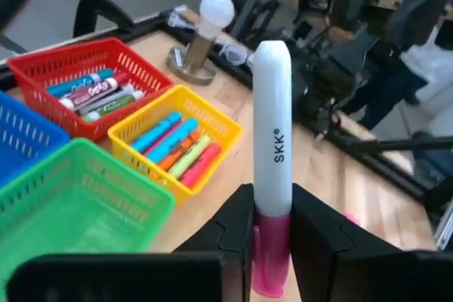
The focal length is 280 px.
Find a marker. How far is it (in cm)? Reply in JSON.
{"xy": [271, 121], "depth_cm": 8.0}
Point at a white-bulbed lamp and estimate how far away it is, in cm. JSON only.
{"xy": [213, 16], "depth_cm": 46.2}
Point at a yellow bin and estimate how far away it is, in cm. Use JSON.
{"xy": [179, 142], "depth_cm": 36.2}
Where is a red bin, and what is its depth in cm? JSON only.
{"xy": [97, 86], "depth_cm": 34.3}
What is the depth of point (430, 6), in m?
0.241
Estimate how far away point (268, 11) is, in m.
2.696
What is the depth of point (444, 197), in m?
0.617
